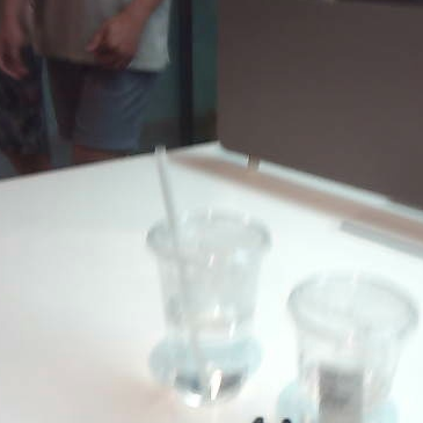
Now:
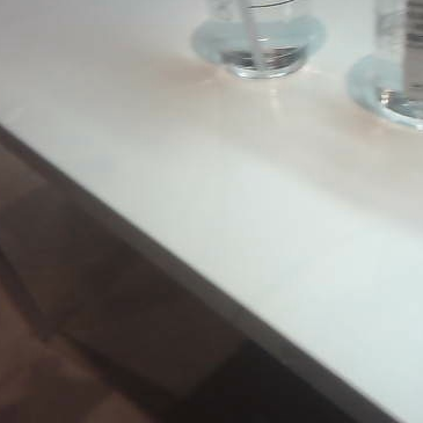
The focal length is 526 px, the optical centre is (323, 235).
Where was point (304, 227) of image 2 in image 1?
out of view
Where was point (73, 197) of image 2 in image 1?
out of view
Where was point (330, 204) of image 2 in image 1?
out of view
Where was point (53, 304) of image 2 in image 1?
out of view
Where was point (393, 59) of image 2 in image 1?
[311, 409]
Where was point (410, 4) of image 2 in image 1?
[322, 382]
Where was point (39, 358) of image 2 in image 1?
out of view
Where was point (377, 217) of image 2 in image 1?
out of view
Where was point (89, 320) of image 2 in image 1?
out of view
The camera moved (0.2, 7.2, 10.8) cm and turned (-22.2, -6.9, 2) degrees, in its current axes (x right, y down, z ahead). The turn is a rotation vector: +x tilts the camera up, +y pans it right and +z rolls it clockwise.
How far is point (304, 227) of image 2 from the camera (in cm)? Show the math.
Same point in image 1: out of view, so can't triangulate
Estimated depth ≈ 26.4 cm
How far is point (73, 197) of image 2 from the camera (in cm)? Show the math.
Same point in image 1: out of view, so can't triangulate
Estimated depth ≈ 30.1 cm
